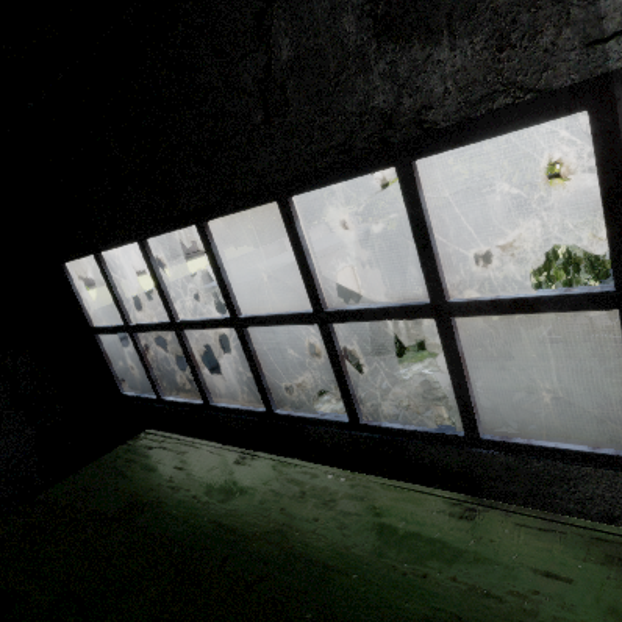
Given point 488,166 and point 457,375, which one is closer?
point 457,375

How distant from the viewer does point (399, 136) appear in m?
3.38

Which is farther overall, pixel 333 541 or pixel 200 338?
pixel 200 338

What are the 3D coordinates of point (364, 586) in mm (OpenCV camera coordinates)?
(285, 1425, 2546)

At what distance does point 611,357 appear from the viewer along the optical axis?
9441 millimetres

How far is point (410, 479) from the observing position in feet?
15.2

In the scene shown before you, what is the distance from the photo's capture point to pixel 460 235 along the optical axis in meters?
18.8

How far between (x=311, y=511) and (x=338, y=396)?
9456 millimetres

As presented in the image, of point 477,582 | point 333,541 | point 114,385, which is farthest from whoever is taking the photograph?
point 114,385

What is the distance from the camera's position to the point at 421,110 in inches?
126

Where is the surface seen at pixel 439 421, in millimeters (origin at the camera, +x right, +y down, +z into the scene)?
(2356, 2006, 8819)

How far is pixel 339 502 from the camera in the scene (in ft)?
10.8

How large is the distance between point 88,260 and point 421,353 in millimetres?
81031

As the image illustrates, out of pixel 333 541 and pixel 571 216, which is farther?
pixel 571 216

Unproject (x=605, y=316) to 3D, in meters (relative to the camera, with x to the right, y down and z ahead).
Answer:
(7.53, 0.14, 11.91)

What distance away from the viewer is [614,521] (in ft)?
10.9

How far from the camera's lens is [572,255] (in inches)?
707

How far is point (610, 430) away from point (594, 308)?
6.09m

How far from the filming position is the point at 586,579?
210 centimetres

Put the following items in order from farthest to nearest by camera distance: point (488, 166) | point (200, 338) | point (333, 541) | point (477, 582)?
point (200, 338) → point (488, 166) → point (333, 541) → point (477, 582)

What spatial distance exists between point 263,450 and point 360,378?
24.1 feet

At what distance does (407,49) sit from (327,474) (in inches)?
116

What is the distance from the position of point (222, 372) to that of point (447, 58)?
13678 mm
